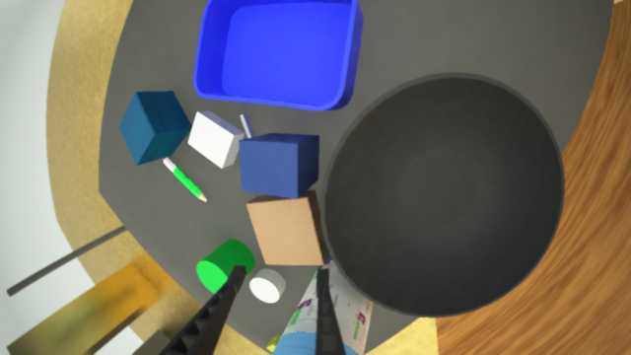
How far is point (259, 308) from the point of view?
29.2 cm

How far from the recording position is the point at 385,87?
0.584 feet

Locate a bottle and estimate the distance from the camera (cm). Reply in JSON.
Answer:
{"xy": [346, 311], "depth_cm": 15.3}

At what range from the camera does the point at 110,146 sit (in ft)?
1.041

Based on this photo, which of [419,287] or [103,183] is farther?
[103,183]

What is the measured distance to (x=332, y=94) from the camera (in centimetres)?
18.9

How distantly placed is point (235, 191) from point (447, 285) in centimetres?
22.4

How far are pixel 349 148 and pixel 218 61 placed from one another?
0.156 m

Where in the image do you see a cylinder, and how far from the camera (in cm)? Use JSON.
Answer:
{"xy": [224, 263], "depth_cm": 22.6}

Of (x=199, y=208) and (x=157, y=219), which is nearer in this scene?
(x=199, y=208)

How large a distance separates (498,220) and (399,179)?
95 mm

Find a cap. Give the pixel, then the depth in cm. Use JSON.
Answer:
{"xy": [267, 285], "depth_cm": 24.6}

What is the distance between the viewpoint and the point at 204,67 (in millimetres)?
187

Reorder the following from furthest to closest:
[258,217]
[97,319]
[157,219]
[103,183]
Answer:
[97,319]
[103,183]
[157,219]
[258,217]

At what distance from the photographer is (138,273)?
5.640ft

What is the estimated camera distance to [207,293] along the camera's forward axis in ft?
1.059

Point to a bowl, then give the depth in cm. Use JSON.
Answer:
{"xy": [443, 195], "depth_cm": 18.2}

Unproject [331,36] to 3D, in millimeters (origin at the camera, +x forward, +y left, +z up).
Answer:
(176, -13, 115)

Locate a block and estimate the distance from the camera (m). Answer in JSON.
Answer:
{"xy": [279, 164], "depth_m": 0.165}

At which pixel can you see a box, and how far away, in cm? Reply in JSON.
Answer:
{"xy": [289, 229], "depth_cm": 21.3}

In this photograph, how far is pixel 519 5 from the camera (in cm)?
11.7

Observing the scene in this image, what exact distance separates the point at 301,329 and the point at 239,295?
0.650 ft

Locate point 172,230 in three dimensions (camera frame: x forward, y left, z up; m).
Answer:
(0.307, 0.210, -0.077)
